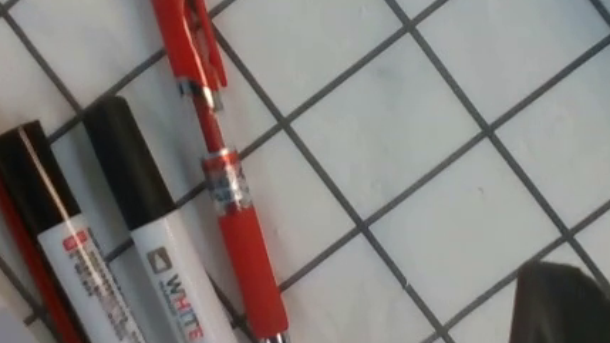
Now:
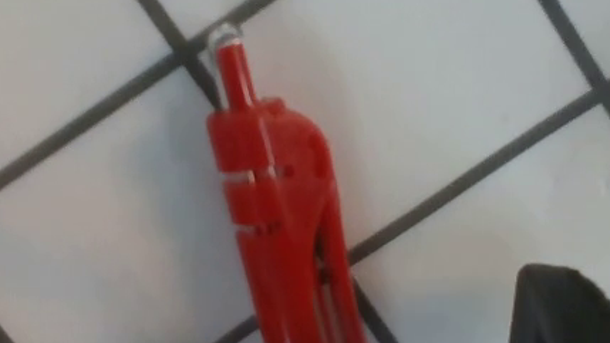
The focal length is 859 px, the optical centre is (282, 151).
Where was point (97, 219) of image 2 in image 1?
[86, 0]
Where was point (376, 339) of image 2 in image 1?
[228, 58]
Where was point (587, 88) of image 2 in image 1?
out of view
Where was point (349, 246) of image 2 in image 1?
[211, 9]
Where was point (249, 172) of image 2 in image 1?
out of view
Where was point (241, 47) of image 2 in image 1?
out of view
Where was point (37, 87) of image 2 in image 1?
out of view
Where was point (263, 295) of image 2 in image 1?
[163, 23]
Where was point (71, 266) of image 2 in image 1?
[75, 24]
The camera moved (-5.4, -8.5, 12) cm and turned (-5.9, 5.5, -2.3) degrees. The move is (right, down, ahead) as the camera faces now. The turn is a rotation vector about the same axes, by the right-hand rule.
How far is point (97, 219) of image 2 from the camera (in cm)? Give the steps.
Match in image 1: (86, 0)
Lens distortion: small
Corrected for the turn = (86, 0) rotated by (5.9, -5.5, 2.3) degrees = (-1, -109)
Parallax in y = -109 - 219 = -328 px
Pixels from centre = -109 - 151 = -260 px
Depth = (focal length * move down - pixels from centre * move ahead) / parallax = (859 * (-8.5) - (-260) * 12) / (-328) = (-7301.5 - (-3120)) / (-328) = -4181.5 / (-328) = 12.7 cm
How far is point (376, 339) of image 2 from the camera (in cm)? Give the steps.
Match in image 1: (228, 58)
Lens distortion: small
Corrected for the turn = (228, 58) rotated by (5.9, -5.5, 2.3) degrees = (148, -38)
Parallax in y = -38 - 339 = -377 px
Pixels from centre = -38 - 151 = -189 px
Depth = (focal length * move down - pixels from centre * move ahead) / parallax = (859 * (-8.5) - (-189) * 12) / (-377) = (-7301.5 - (-2268)) / (-377) = -5033.5 / (-377) = 13.4 cm
